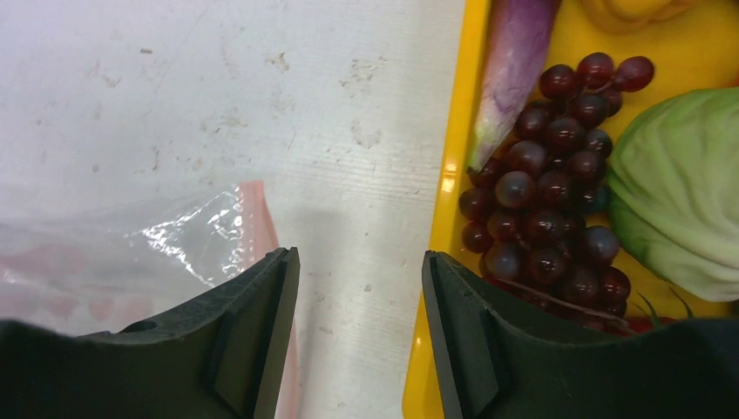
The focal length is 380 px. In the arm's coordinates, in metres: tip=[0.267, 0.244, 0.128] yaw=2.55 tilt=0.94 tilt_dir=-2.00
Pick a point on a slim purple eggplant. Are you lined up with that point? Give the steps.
Slim purple eggplant: pixel (522, 67)
Spot straight below the gripper: (399, 242)
Error right in the image ≈ 0.076 m
Error up in the image ≈ 0.099 m
Image right, in the arm's axes = (cos(yaw), sin(yaw)) = (cos(2.55), sin(2.55)) = (-0.830, 0.558)
Image up, in the arm's axes = (-sin(yaw), cos(yaw)) = (-0.558, -0.830)
Move = error right * image right + error up * image up = 0.076 * (-0.830, 0.558) + 0.099 * (-0.558, -0.830) = (-0.118, -0.040) m
New position = tip + move = (0.267, 0.244) + (-0.118, -0.040) = (0.149, 0.204) m
Distance to move = sqrt((-0.118)^2 + (-0.040)^2) = 0.125 m
Lined up (within 0.02 m)? 0.125 >= 0.02, so no
